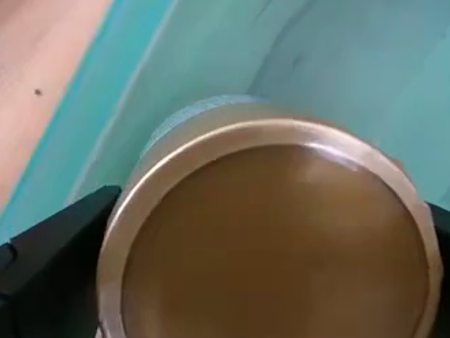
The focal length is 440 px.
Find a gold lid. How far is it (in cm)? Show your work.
Location: (267, 238)
Edges: (106, 232), (435, 232)
Apparent size = 435 - 106 = 329 px
Physical size: about 5.7 cm
Depth = focal length * physical size / apparent size = 440 * 5.7 / 329 = 7.6 cm
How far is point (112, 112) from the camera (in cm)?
18.6
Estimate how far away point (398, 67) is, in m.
0.189
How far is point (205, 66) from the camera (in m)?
0.185
